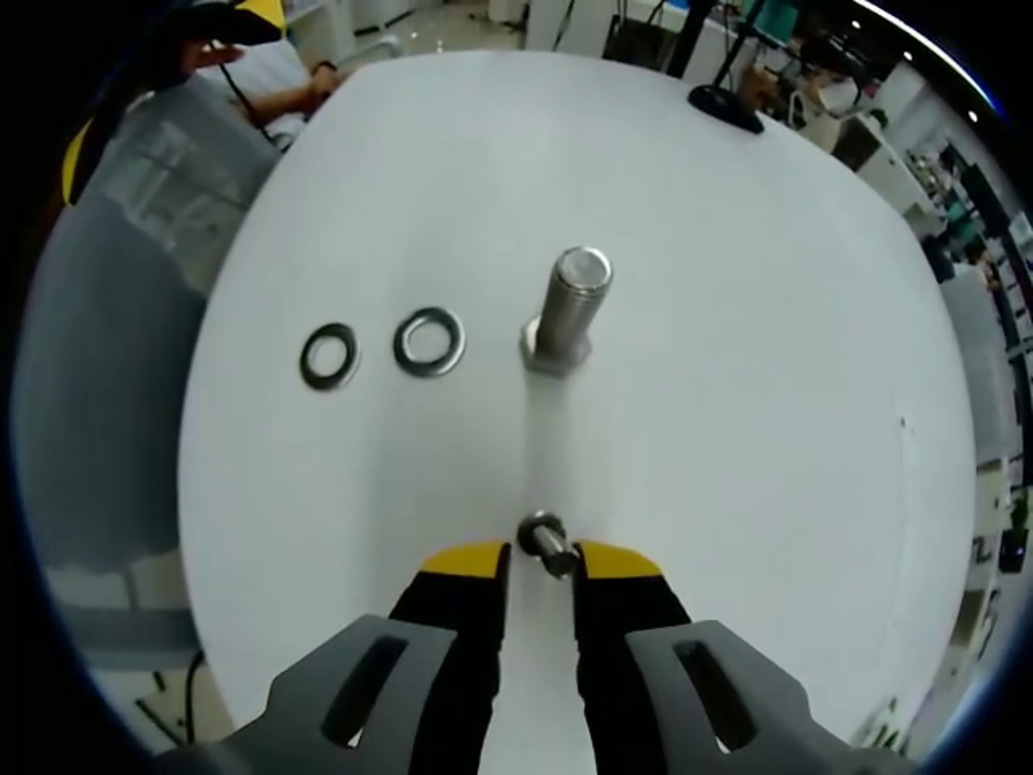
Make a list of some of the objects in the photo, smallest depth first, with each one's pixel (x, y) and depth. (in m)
- large metal bolt: [556, 343], 0.135 m
- metal washer: [341, 331], 0.156 m
- metal washer: [451, 322], 0.160 m

